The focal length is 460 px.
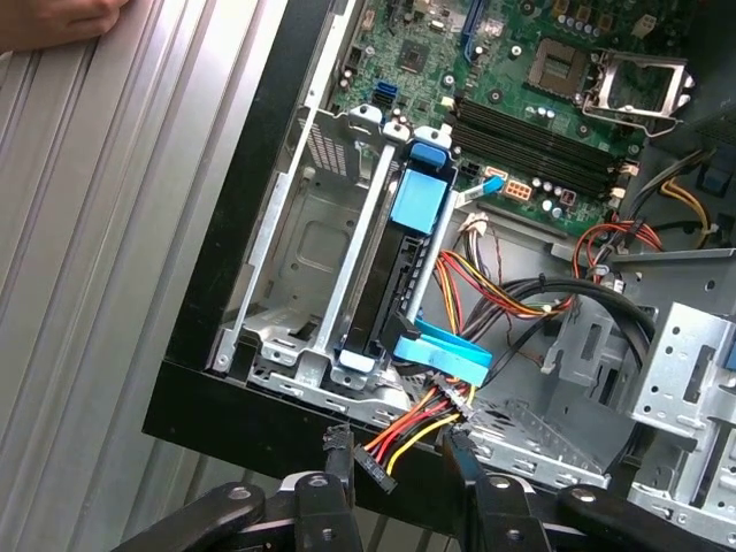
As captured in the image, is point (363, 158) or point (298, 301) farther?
point (298, 301)

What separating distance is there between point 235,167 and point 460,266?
17.1cm

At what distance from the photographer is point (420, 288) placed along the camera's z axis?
23.3 cm

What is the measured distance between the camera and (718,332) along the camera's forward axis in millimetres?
221

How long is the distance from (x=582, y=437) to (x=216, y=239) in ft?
0.90

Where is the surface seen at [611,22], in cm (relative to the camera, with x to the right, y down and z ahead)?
(19.7, -21.0, 36.4)

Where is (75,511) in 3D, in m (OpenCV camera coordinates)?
(-0.250, 0.196, 0.384)

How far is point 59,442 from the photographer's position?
38.3 centimetres

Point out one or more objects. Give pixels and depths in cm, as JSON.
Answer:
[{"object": "loose power connector", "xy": [374, 466], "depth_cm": 19.3}, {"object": "disk", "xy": [391, 282], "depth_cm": 22.7}]

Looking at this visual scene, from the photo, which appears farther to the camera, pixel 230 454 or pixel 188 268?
pixel 188 268

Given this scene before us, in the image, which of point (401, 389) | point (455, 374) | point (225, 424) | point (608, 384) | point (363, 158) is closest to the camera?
point (455, 374)

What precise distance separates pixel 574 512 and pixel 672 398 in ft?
0.53

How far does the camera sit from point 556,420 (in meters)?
0.35

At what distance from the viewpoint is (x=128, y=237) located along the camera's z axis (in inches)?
14.94

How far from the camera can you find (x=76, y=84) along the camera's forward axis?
0.38m

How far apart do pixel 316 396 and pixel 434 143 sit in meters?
0.13

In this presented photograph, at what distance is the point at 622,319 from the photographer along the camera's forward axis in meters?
0.28

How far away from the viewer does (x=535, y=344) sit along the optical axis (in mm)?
384
